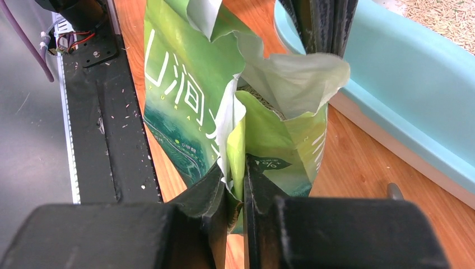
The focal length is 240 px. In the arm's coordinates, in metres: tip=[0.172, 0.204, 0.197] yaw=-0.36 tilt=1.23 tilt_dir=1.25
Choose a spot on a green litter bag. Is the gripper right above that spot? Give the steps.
Green litter bag: pixel (254, 114)
Spot straight below the gripper: (225, 162)
Error right in the image: about 0.020 m
Error up in the image: about 0.014 m
Image right, in the arm's axes = (cos(yaw), sin(yaw)) = (cos(-0.36), sin(-0.36)) = (0.936, -0.352)
Image up, in the arm's axes = (-sin(yaw), cos(yaw)) = (0.352, 0.936)
Move = error right * image right + error up * image up = 0.020 * (0.936, -0.352) + 0.014 * (0.352, 0.936) = (0.024, 0.006) m
Target = tip + move = (0.172, 0.204) + (0.024, 0.006) = (0.196, 0.210) m
Distance to move = sqrt(0.024^2 + 0.006^2) = 0.025 m
Lined up (within 0.02 m)? 0.025 >= 0.02, so no
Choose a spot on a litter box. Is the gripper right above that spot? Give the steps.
Litter box: pixel (406, 97)
Spot straight below the gripper: (225, 162)
Error right in the image: about 0.155 m
Error up in the image: about 0.070 m
Image right, in the arm's axes = (cos(yaw), sin(yaw)) = (cos(-0.36), sin(-0.36)) = (0.936, -0.352)
Image up, in the arm's axes = (-sin(yaw), cos(yaw)) = (0.352, 0.936)
Move = error right * image right + error up * image up = 0.155 * (0.936, -0.352) + 0.070 * (0.352, 0.936) = (0.170, 0.011) m
Target = tip + move = (0.172, 0.204) + (0.170, 0.011) = (0.342, 0.215) m
Distance to move = sqrt(0.170^2 + 0.011^2) = 0.170 m
Lined up (within 0.02 m)? 0.170 >= 0.02, so no
